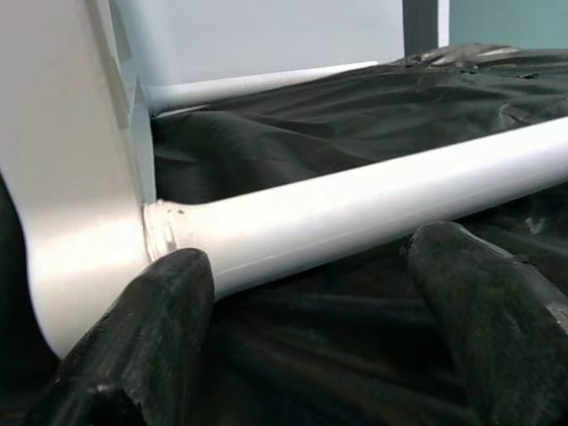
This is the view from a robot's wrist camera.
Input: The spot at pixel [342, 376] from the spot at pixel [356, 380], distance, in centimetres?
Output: 0.4
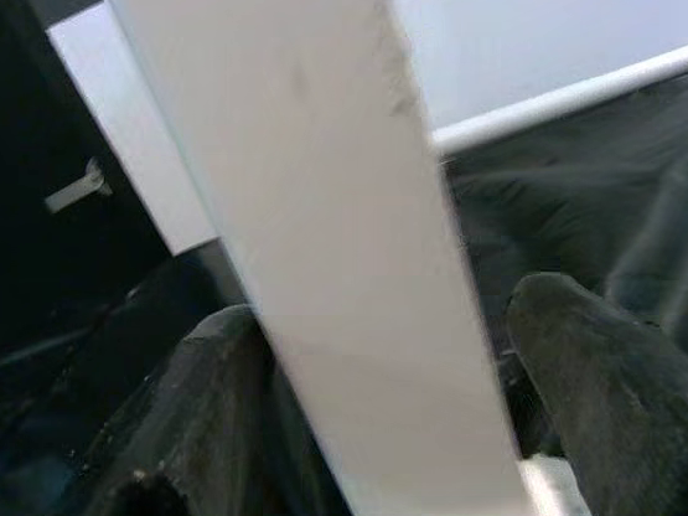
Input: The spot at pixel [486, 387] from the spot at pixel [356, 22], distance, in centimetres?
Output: 6.2
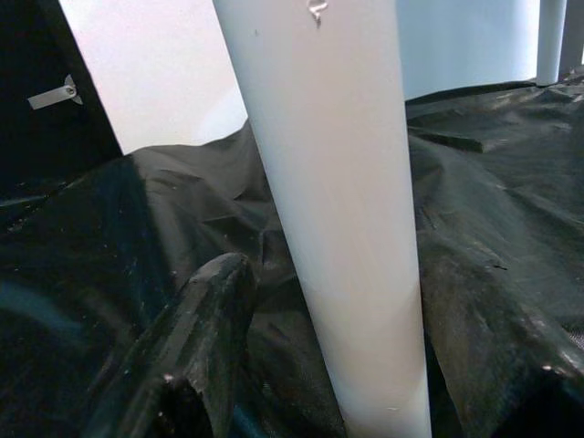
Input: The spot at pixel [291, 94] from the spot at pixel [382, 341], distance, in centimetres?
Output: 5.6
